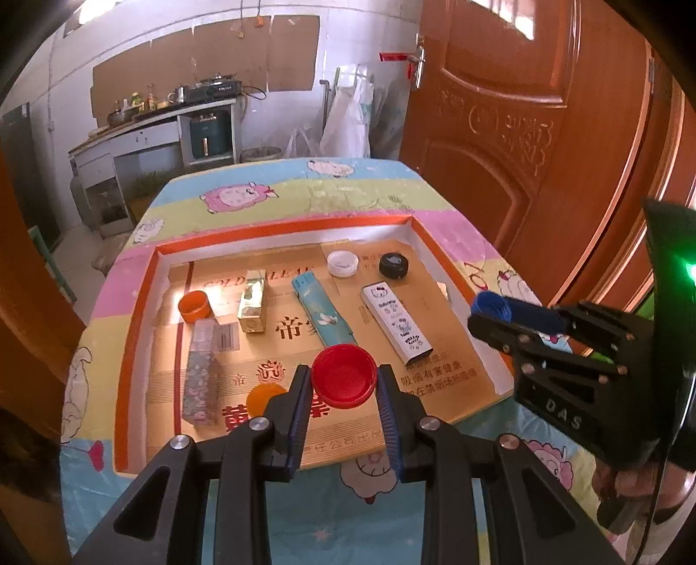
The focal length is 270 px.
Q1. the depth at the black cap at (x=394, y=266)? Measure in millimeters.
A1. 261 millimetres

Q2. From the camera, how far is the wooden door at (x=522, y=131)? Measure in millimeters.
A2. 421 millimetres

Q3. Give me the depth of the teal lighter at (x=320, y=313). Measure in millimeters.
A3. 212 millimetres

